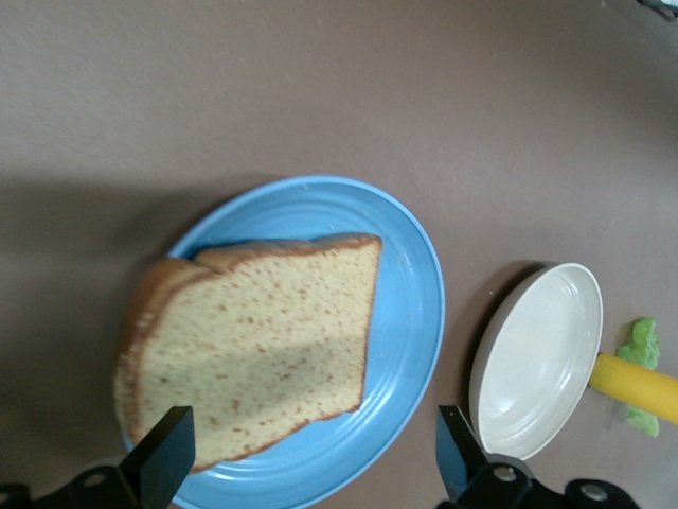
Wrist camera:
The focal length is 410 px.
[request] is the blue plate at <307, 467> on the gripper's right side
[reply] no
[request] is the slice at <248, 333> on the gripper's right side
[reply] no
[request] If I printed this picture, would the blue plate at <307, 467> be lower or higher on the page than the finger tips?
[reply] lower
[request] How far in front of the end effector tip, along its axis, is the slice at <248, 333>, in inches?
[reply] about 1.0 inches
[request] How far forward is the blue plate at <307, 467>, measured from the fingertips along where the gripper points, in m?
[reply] about 0.086 metres
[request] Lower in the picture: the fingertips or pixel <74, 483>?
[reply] pixel <74, 483>
